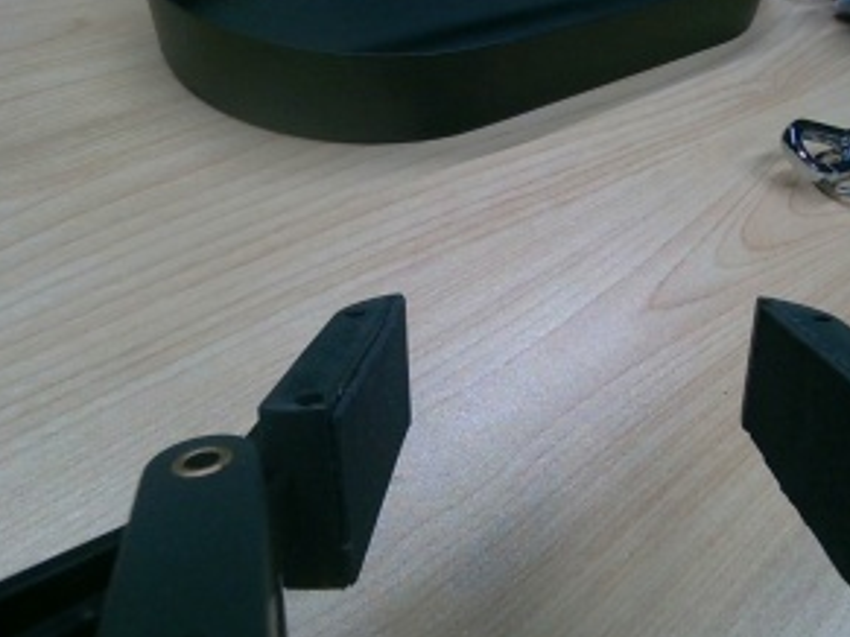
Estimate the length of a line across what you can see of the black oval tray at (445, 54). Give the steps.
Physical size ≈ 20.8 cm
Opposite edges: (165, 49), (693, 49)
Size in the image = 693 − 165 = 528 px
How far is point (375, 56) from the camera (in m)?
0.187
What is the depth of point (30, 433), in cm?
12.9
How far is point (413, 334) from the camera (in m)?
0.159
